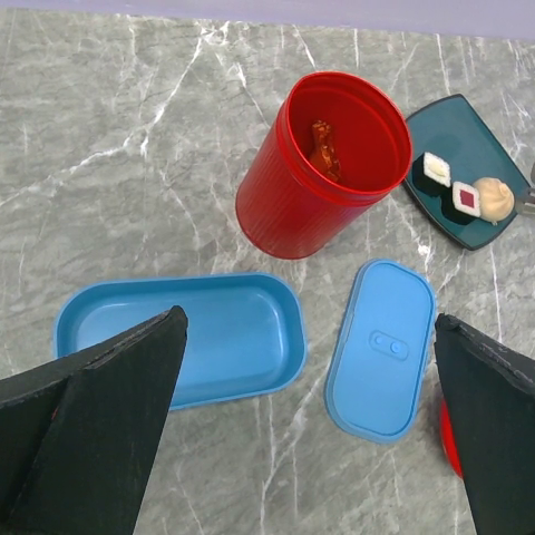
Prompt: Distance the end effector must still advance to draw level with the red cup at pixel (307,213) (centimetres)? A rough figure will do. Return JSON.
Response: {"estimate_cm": 17}

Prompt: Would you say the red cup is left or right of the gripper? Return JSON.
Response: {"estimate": "left"}

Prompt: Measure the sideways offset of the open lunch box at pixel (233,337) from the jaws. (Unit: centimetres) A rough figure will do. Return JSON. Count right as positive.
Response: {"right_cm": -8}

